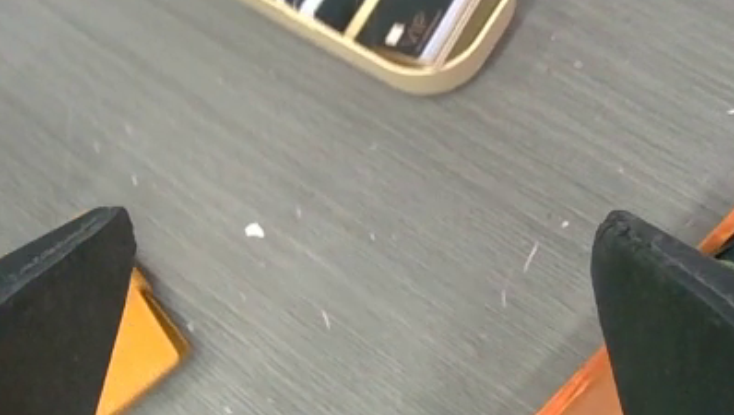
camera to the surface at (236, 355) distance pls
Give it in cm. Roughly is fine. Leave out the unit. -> 44
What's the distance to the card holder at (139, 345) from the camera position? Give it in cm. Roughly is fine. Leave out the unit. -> 43
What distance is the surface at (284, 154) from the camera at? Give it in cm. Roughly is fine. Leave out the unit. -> 46
